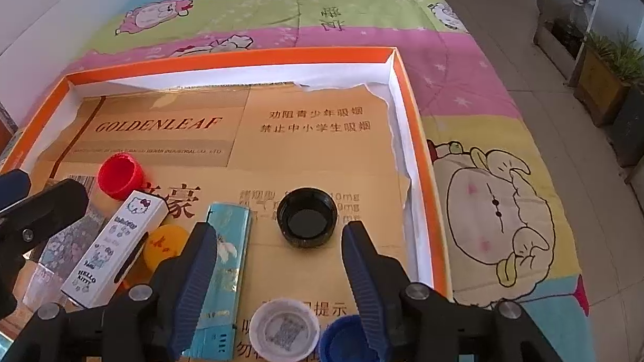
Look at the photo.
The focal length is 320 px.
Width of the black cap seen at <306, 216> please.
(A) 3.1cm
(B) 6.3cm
A
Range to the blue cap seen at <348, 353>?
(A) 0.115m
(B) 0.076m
A
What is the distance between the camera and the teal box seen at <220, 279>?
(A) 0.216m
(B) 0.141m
B
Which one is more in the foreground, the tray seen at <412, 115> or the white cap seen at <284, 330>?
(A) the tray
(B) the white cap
B
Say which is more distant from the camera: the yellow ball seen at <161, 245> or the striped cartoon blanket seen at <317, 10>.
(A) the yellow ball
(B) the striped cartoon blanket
B
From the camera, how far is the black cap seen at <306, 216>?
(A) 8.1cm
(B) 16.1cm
B
